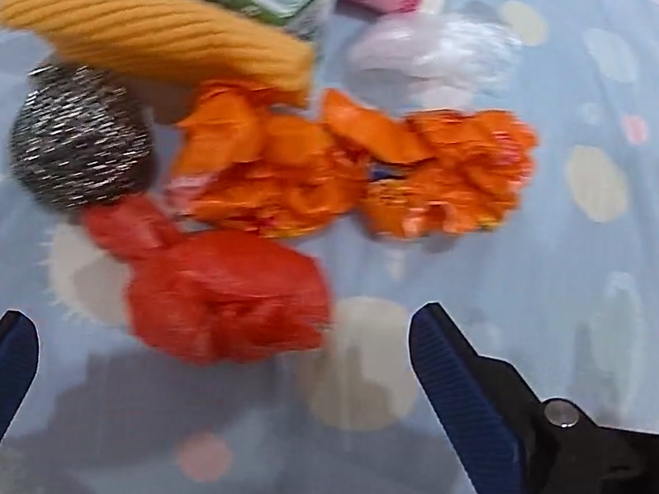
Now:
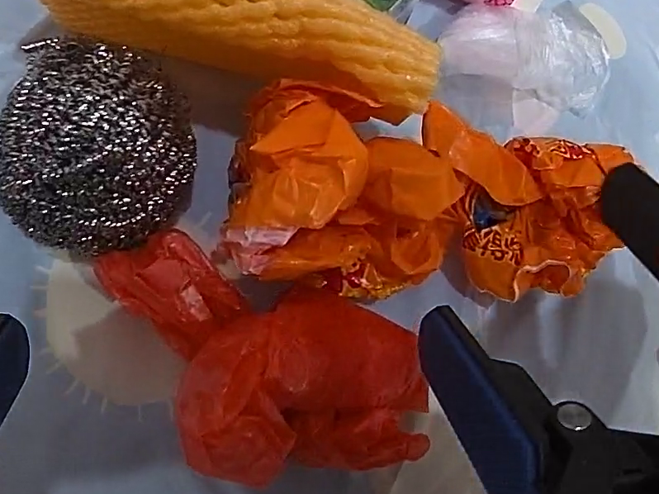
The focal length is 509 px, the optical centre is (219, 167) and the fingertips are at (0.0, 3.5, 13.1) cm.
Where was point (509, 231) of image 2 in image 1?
[404, 185]
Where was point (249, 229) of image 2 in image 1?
[176, 178]
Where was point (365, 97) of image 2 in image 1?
[253, 85]
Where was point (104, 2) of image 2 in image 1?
[83, 38]
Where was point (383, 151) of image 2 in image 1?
[273, 122]
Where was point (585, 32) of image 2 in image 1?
[491, 25]
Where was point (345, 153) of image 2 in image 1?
[233, 121]
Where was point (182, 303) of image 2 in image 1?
[142, 237]
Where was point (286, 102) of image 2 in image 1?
[204, 94]
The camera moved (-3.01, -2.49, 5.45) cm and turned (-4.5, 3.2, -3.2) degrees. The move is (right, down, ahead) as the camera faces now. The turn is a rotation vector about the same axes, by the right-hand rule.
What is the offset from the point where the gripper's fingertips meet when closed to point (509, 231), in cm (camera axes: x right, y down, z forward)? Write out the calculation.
Match in image 1: (404, 185)
Lens distortion: too large to triangulate
Estimated depth ≈ 13.9 cm
Right of the camera ≈ 9.0 cm
Down from the camera ≈ 2.0 cm
From the fingertips = (right, down, depth) - fingertips = (9.0, 2.0, 13.9) - (0.0, 3.5, 13.1) = (9.0, -1.5, 0.8) cm
If I closed now, would that point be between the fingertips? no
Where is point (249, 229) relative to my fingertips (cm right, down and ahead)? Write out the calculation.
Match in image 1: (176, 178)
Lens distortion: small
Without the rotation = (176, 178) rotated by (4.5, -3.2, 3.2) degrees = (148, 135)
Parallax in x = 148 - 249 = -101 px
Pixels from centre = 148 - 219 = -71 px
Depth = (focal length * move right - pixels from centre * move ahead) / parallax = (509 * (-3.01) - (-71) * 5.45) / (-101) = (-1532.09 - (-386.95)) / (-101) = -1145.14 / (-101) = 11.3 cm
Right of the camera = (x - centre x) * depth / focal length = (249 - 219) * 11.3 / 509 = 0.7 cm
Down from the camera = (y - centre y) * depth / focal length = (229 - 167) * 11.3 / 509 = 1.4 cm
From the fingertips = (right, down, depth) - fingertips = (0.7, 1.4, 11.3) - (0.0, 3.5, 13.1) = (0.7, -2.1, -1.8) cm
If I closed now, would that point be between the fingertips? no
